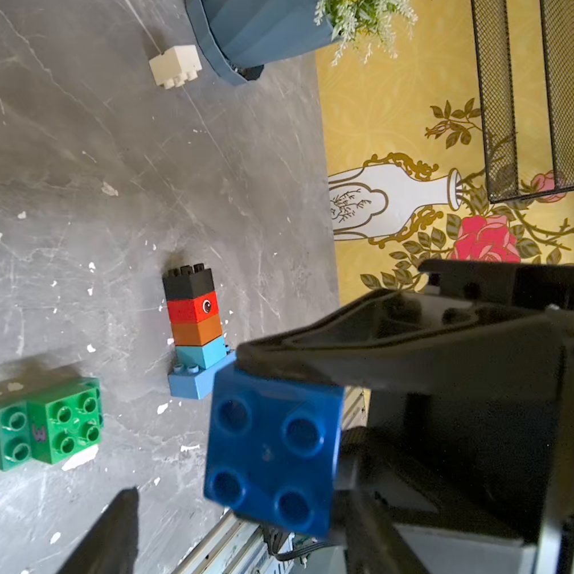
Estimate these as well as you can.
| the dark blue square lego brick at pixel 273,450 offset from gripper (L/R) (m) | right 0.01 |
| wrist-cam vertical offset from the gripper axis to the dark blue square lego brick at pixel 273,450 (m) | up 0.01 |
